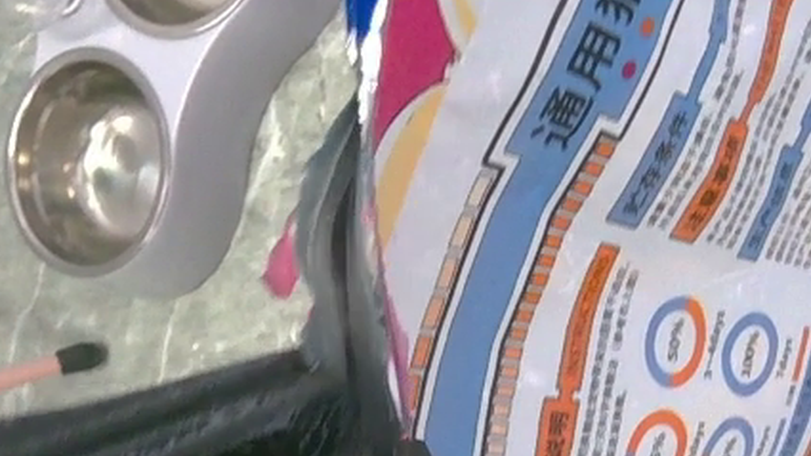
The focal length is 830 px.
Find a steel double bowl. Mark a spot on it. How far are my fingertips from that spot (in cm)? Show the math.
Where the fingertips would meet: pixel (382, 453), depth ~ 14.9 cm
Steel double bowl: pixel (249, 115), depth ~ 48.6 cm
Ahead = object depth - fingertip depth = 48.6 - 14.9 = 33.7 cm
Right of the fingertips ~ -9.1 cm
Down from the fingertips ~ -15.6 cm
Total distance = sqrt(ahead**2 + right**2 + down**2) = sqrt(33.7**2 + (-9.1)**2 + (-15.6)**2) = 38.2 cm
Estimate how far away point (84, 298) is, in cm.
56.9
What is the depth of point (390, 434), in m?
0.139
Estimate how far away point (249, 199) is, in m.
0.502
